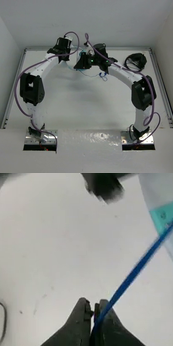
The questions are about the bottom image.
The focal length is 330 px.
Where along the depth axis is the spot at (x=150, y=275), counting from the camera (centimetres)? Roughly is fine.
40
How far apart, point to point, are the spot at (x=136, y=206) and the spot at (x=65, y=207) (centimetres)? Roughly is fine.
14
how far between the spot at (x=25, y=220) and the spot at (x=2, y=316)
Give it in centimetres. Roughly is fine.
18
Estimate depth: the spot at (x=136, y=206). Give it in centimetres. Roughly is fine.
42
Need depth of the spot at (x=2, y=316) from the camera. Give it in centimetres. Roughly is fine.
60
